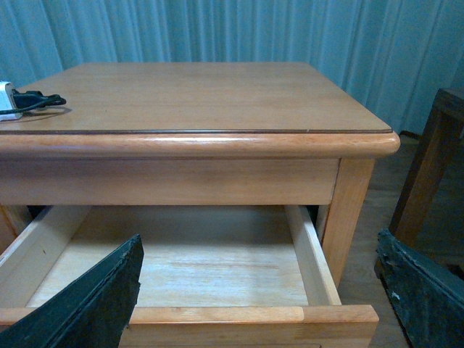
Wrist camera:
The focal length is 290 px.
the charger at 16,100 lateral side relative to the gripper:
Left.
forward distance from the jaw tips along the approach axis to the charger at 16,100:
22.1 centimeters.
